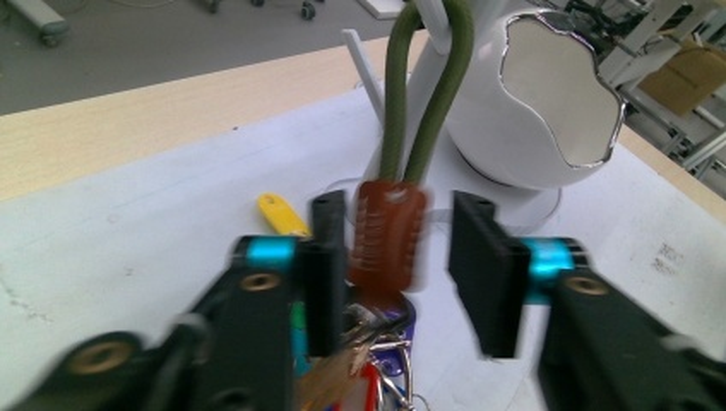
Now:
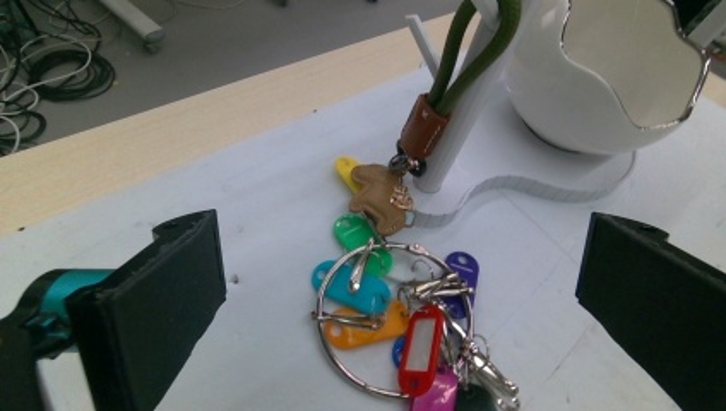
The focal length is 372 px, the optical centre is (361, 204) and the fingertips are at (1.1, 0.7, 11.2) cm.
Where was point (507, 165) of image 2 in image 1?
[443, 196]
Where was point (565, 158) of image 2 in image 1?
[499, 191]
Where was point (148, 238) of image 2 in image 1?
out of view
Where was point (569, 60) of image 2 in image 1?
[507, 94]
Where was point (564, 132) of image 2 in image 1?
[498, 165]
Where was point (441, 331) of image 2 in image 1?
[376, 392]
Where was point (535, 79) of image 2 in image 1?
[473, 110]
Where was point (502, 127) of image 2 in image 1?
[438, 156]
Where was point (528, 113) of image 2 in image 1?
[464, 143]
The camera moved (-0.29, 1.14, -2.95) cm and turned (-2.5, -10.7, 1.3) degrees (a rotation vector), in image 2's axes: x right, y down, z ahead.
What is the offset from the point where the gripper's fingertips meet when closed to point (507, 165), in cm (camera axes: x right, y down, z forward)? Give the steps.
Same point in image 1: (443, 196)
Lens distortion: small
With the camera's turn undone = (443, 196) rotated by (2.5, 10.7, -1.3) degrees = (520, 176)
Parallax in x = 520 - 507 = 13 px
Pixels from centre = 520 - 361 = 159 px
Depth = (focal length · move right - pixels from centre · move ahead) / parallax = (372 · (-0.29) - 159 · (-2.95)) / 13 = (-107.88 - (-469.05)) / 13 = 361.17 / 13 = 27.8 cm
Right of the camera = (x - centre x) · depth / focal length = (507 - 361) · 27.8 / 372 = 10.9 cm
Down from the camera = (y - centre y) · depth / focal length = (165 - 204) · 27.8 / 372 = -2.9 cm
Offset = (right, down, depth) - fingertips = (10.9, -2.9, 27.8) - (1.1, 0.7, 11.2) = (9.8, -3.6, 16.6) cm
Would the fingertips close on that exact spot? no
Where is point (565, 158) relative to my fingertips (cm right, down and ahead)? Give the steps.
Same point in image 1: (499, 191)
Lens distortion: small, but the point shifts too little to triangulate reliably
Depth ≈ 29.3 cm
Right of the camera = (x - centre x) · depth / focal length = (565 - 361) · 29.3 / 372 = 16.1 cm
Down from the camera = (y - centre y) · depth / focal length = (158 - 204) · 29.3 / 372 = -3.6 cm
Offset = (right, down, depth) - fingertips = (16.1, -3.6, 29.3) - (1.1, 0.7, 11.2) = (15.0, -4.3, 18.1) cm
Would the fingertips close on that exact spot? no
